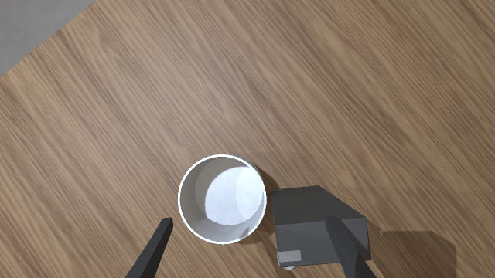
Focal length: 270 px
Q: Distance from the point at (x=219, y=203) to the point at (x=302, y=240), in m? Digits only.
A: 0.135
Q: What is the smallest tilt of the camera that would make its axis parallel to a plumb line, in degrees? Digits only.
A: 4
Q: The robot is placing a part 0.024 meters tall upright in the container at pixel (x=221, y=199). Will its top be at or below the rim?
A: yep
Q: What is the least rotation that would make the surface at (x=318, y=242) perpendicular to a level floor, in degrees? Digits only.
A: 90
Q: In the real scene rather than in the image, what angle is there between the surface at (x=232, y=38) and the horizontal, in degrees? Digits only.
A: 0
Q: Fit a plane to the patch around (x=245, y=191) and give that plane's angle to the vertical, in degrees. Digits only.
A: 90
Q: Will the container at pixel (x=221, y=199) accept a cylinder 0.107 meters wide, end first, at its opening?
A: nope
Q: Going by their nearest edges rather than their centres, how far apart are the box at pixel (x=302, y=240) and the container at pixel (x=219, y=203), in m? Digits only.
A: 0.004
